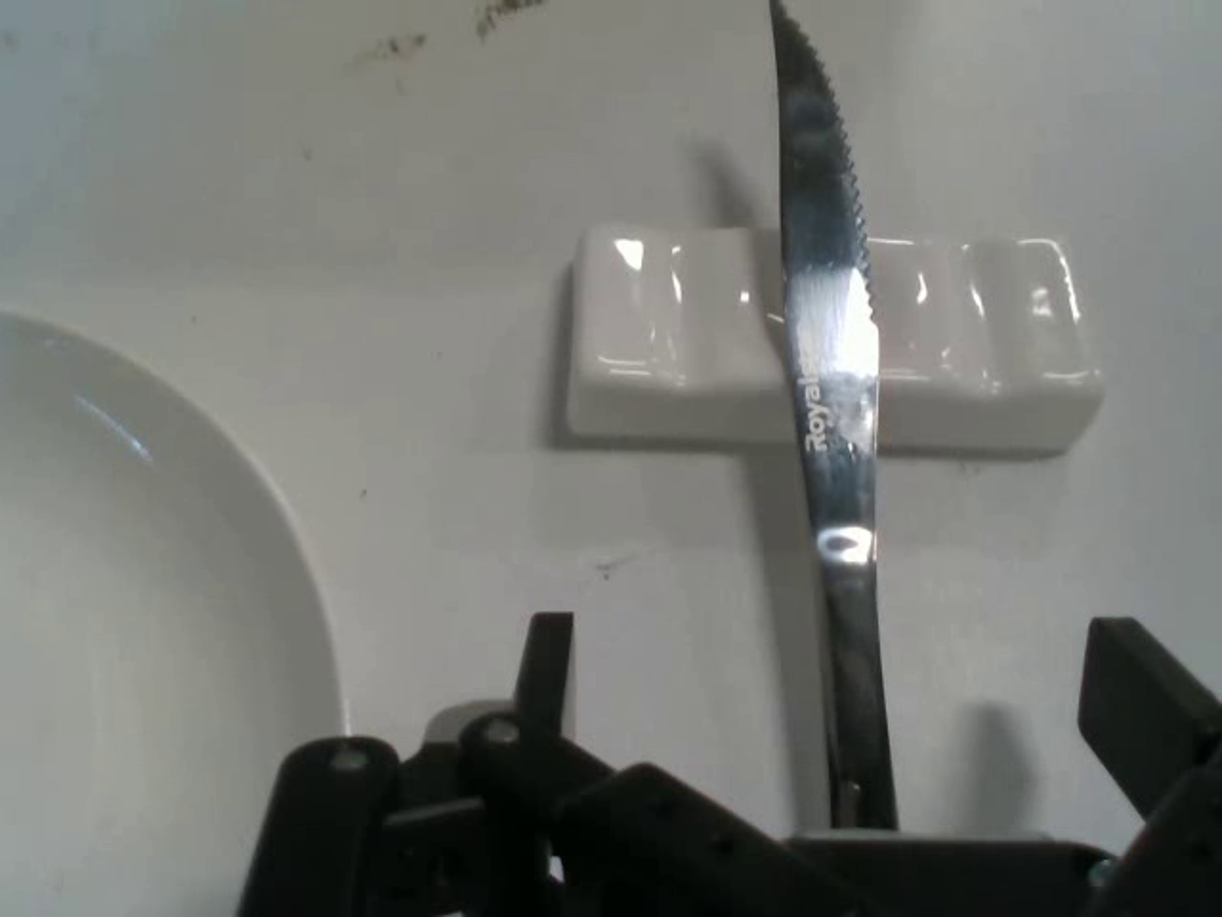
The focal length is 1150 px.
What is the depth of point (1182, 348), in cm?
25.5
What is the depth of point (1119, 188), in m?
0.271
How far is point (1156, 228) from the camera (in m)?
0.267
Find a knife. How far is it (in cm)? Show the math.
Pixel: (829, 316)
Edges: (798, 417), (876, 410)
Size in pixels = √((876 - 798)² + (417 - 410)²) = 78 px
Physical size ≈ 1.5 cm
Distance from the camera = focal length · physical size / size in pixels = 1150 · 1.5 / 78 = 22.1 cm
